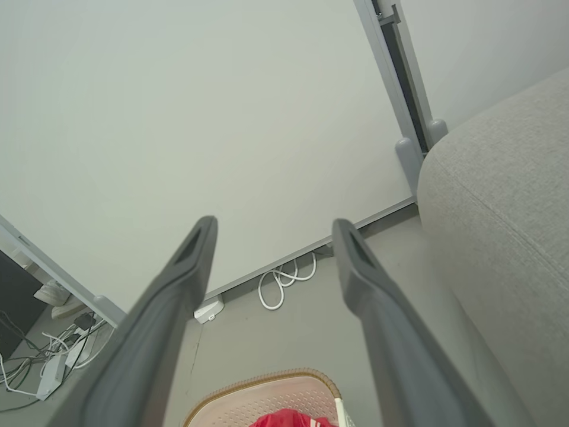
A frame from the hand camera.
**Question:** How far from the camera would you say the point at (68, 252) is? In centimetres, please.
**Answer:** 76.4 cm

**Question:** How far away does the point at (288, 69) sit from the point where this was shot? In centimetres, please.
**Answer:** 57.5 cm

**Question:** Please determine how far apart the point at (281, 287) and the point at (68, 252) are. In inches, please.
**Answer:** 23.4 in

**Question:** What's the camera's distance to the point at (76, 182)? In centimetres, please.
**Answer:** 66.3 cm

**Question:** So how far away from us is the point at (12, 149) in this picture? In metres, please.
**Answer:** 0.610 m

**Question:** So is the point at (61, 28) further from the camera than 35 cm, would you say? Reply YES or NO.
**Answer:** YES

